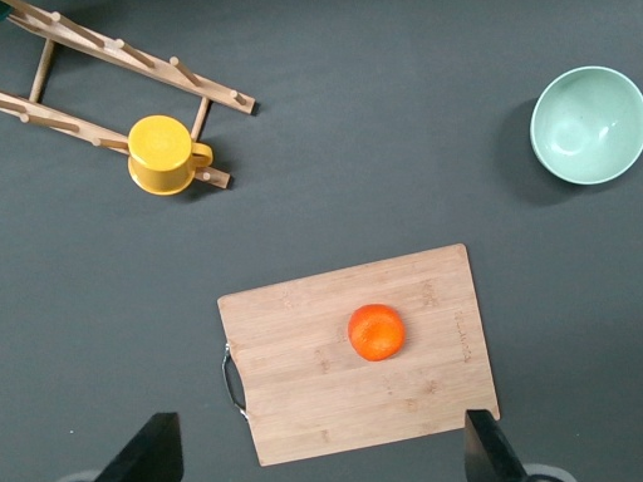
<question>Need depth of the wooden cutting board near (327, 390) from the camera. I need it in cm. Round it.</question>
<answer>Looks like 64 centimeters.</answer>
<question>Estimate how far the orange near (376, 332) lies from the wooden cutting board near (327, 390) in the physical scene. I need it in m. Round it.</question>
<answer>That's roughly 0.13 meters.</answer>
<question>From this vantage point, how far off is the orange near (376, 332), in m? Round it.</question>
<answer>That's 0.57 meters.</answer>
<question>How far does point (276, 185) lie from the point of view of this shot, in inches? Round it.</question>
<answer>25 inches from the camera.</answer>
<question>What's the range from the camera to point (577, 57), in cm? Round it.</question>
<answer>59 centimeters from the camera.</answer>
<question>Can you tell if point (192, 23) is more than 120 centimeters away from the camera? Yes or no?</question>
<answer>No.</answer>
